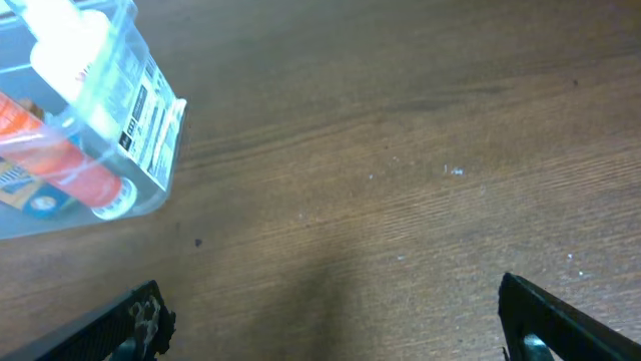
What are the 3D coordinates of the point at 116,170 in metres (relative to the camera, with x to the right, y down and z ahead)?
(-0.126, -0.005, 0.202)

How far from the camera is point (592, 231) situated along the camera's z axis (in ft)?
0.604

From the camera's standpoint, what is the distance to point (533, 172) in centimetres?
20.9

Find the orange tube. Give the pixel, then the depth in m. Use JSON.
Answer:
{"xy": [60, 159], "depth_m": 0.180}

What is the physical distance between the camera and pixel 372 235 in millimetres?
206

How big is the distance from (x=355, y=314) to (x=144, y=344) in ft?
0.403

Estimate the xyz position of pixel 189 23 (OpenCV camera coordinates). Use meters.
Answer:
(-0.154, -0.188, 0.390)

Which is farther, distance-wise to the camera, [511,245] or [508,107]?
[508,107]

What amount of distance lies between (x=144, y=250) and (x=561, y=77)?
33.6cm

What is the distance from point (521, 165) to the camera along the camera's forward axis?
214 millimetres

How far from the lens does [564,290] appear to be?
0.171 m

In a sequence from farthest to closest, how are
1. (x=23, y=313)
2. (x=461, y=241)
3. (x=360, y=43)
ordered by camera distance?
(x=360, y=43) → (x=23, y=313) → (x=461, y=241)

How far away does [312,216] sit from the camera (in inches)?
8.68

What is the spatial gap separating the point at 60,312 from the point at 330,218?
19.1 centimetres

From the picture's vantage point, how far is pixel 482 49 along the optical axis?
279 millimetres

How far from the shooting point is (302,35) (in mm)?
335

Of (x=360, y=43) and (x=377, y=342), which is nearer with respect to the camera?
(x=377, y=342)

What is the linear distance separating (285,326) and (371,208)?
90 millimetres
